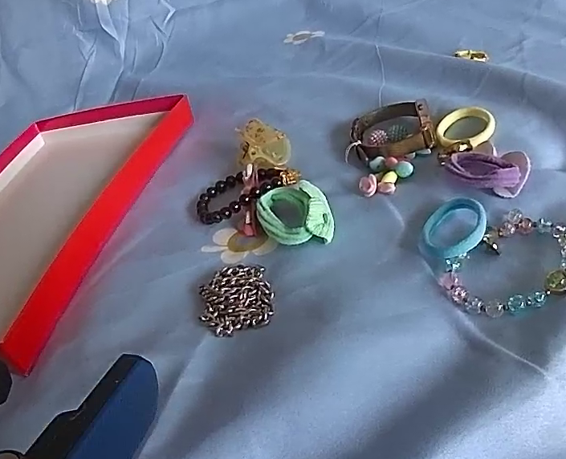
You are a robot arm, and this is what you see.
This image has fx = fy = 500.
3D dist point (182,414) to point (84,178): 29.3 centimeters
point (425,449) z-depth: 15.0 centimeters
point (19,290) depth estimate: 31.9 centimeters
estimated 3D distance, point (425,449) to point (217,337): 11.3 centimeters
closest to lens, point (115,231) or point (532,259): point (532,259)
